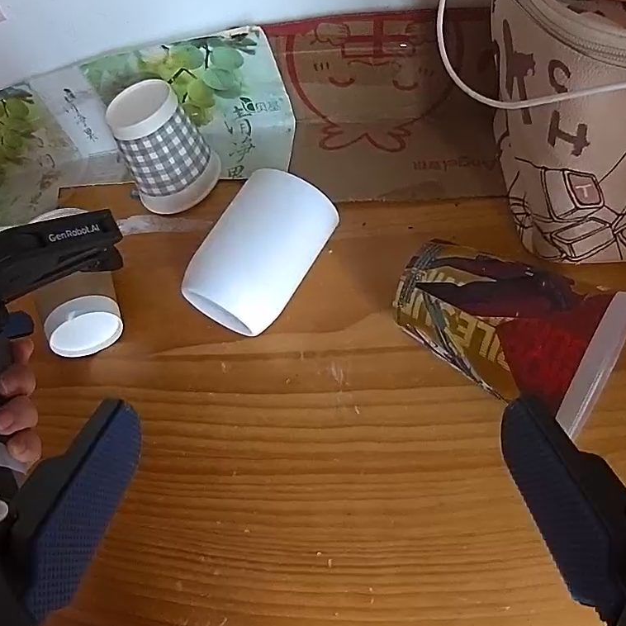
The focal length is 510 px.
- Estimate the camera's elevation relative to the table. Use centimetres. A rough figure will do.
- 27 cm.
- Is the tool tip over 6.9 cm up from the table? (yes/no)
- Yes.
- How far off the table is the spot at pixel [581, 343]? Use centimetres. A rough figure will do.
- 8 cm.
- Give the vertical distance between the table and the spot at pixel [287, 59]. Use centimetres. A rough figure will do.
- 7 cm.
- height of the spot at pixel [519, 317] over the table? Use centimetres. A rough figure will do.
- 7 cm.
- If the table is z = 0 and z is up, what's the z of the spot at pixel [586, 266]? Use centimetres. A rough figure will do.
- 0 cm.
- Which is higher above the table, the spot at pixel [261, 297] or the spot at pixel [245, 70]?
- The spot at pixel [245, 70].
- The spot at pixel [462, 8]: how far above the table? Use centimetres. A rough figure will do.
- 10 cm.
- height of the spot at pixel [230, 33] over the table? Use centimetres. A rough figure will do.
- 10 cm.
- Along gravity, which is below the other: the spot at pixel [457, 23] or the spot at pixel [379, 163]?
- The spot at pixel [379, 163].
